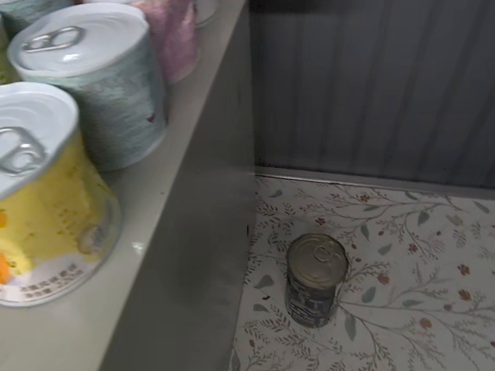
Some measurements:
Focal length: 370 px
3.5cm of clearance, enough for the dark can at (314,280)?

nope

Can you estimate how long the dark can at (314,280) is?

Maybe 12.0cm.

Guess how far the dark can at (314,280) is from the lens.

I'd say 42.9cm.

